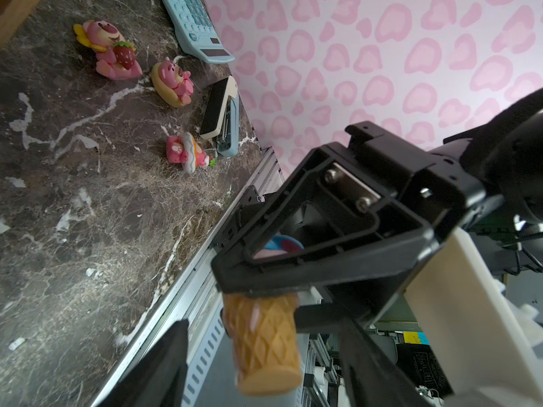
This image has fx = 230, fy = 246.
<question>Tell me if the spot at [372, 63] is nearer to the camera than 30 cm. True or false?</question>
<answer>false</answer>
